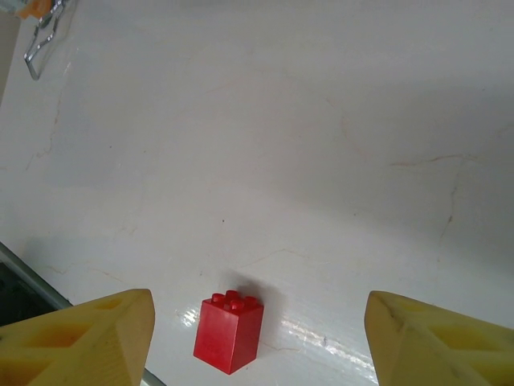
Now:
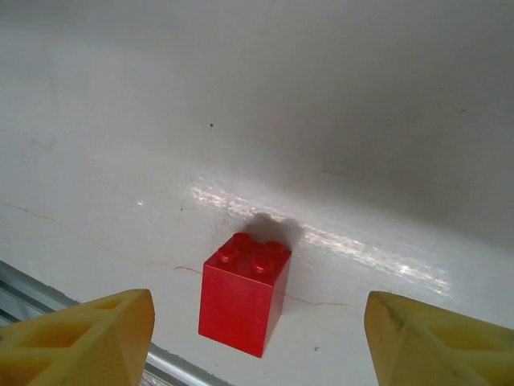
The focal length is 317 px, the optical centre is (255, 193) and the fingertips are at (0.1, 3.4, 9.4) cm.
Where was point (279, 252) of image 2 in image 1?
[253, 303]
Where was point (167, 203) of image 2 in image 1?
[192, 270]
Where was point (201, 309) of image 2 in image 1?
[197, 335]
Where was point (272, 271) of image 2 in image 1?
[243, 309]
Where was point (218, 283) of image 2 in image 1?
[209, 315]
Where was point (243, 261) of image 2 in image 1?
[227, 303]
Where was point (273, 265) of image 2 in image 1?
[243, 305]
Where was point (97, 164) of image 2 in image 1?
[156, 243]
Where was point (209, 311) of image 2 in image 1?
[201, 337]
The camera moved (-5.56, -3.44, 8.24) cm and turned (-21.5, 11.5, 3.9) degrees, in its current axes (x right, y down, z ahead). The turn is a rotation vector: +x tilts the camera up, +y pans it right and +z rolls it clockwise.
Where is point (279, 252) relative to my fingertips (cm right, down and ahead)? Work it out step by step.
Match in image 1: (253, 303)
Lens distortion: small
Without the rotation = (253, 303) rotated by (21.5, -11.5, -3.9) degrees = (193, 183)
Shift in x = 193 - 279 = -86 px
Pixels from centre = 193 - 255 = -62 px
Depth = (focal length × move right - pixels from centre × move ahead) / shift = (317 × (-5.56) - (-62) × 8.24) / (-86) = (-1762.52 - (-510.88)) / (-86) = -1251.64 / (-86) = 14.6 cm
Right of the camera = (x - centre x) × depth / focal length = (279 - 255) × 14.6 / 317 = 1.1 cm
Down from the camera = (y - centre y) × depth / focal length = (252 - 193) × 14.6 / 317 = 2.7 cm
From the fingertips = (right, down, depth) - fingertips = (1.1, 2.7, 14.6) - (0.1, 3.4, 9.4) = (1.0, -0.7, 5.2) cm
Between the fingers? no
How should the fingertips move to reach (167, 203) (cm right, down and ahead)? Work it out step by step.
Match in image 1: (192, 270)
Lens distortion: small
Without the rotation = (192, 270) rotated by (21.5, -11.5, -3.9) degrees = (125, 157)
Shift in y = 157 - 203 = -46 px
Pixels from centre = 157 - 193 = -36 px
Depth = (focal length × move down - pixels from centre × move ahead) / shift = (317 × (-3.44) - (-36) × 8.24) / (-46) = (-1090.48 - (-296.64)) / (-46) = -793.84 / (-46) = 17.3 cm
Right of the camera = (x - centre x) × depth / focal length = (167 - 255) × 17.3 / 317 = -4.8 cm
Down from the camera = (y - centre y) × depth / focal length = (203 - 193) × 17.3 / 317 = 0.5 cm
From the fingertips = (right, down, depth) - fingertips = (-4.8, 0.5, 17.3) - (0.1, 3.4, 9.4) = (-4.9, -2.9, 7.9) cm
Between the fingers? no
